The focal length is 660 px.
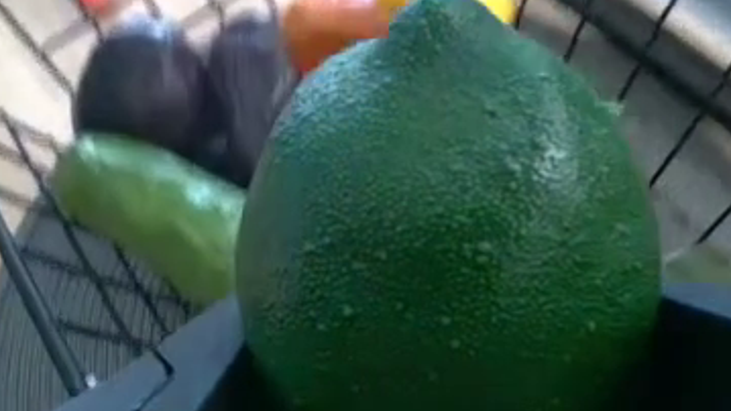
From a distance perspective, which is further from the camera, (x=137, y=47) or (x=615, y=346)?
(x=137, y=47)

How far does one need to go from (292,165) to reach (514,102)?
0.03 metres

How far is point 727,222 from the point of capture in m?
0.30

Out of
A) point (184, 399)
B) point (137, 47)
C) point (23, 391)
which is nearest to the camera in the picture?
point (184, 399)

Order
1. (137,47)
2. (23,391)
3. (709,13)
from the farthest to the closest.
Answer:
(709,13) → (23,391) → (137,47)

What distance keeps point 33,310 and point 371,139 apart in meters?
0.15

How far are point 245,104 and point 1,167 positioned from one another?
0.19 metres

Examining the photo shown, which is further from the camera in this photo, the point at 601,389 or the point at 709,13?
the point at 709,13

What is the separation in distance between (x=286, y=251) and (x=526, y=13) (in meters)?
0.32

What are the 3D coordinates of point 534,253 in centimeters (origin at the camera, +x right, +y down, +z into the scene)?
(1.8, 0.5, 7.0)

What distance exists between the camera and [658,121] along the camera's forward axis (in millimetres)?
323

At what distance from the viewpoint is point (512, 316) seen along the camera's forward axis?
70 mm

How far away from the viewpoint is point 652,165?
31.4cm

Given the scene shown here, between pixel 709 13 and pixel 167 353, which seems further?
pixel 709 13

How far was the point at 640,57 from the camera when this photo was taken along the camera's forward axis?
332 millimetres

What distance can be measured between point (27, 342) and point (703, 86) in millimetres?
347

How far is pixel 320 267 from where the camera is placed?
73 millimetres

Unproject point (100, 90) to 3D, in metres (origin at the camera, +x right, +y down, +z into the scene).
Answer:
(-0.102, -0.044, 0.252)

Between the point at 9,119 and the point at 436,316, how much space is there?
369 mm

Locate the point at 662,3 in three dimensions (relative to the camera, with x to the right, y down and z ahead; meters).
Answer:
(0.157, -0.107, 0.343)

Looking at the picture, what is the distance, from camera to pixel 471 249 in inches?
2.74

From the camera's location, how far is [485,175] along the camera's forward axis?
0.232 ft

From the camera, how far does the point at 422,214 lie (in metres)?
0.07
